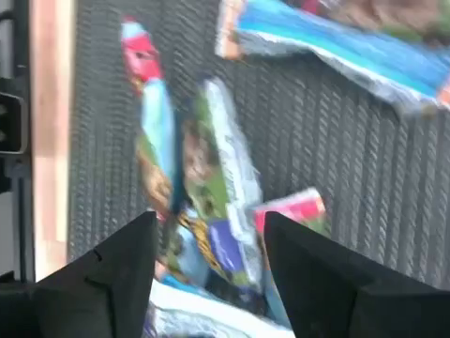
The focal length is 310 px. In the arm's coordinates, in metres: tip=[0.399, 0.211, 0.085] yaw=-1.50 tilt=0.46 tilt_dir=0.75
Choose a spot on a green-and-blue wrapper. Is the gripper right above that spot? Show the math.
Green-and-blue wrapper: pixel (219, 203)
Spot straight below the gripper: (234, 204)
Error right in the image ≈ -0.008 m
Error up in the image ≈ 0.001 m
Image right, in the arm's axes = (cos(yaw), sin(yaw)) = (cos(-1.50), sin(-1.50)) = (0.071, -0.997)
Image up, in the arm's axes = (-sin(yaw), cos(yaw)) = (0.997, 0.071)
Move = error right * image right + error up * image up = -0.008 * (0.071, -0.997) + 0.001 * (0.997, 0.071) = (0.000, 0.008) m
Goal = tip + move = (0.399, 0.211) + (0.000, 0.008) = (0.399, 0.219) m
Distance to move = sqrt(0.000^2 + 0.008^2) = 0.008 m
Lined up (within 0.02 m)? 0.008 < 0.02, so yes
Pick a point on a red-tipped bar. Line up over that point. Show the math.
Red-tipped bar: pixel (148, 122)
Spot straight below the gripper: (234, 204)
Error right in the image ≈ -0.050 m
Error up in the image ≈ 0.047 m
Image right, in the arm's axes = (cos(yaw), sin(yaw)) = (cos(-1.50), sin(-1.50)) = (0.071, -0.997)
Image up, in the arm's axes = (-sin(yaw), cos(yaw)) = (0.997, 0.071)
Move = error right * image right + error up * image up = -0.050 * (0.071, -0.997) + 0.047 * (0.997, 0.071) = (0.043, 0.053) m
Goal = tip + move = (0.399, 0.211) + (0.043, 0.053) = (0.442, 0.264) m
Distance to move = sqrt(0.043^2 + 0.053^2) = 0.068 m
Lined up to begin with (within 0.02 m)? 0.068 >= 0.02, so no
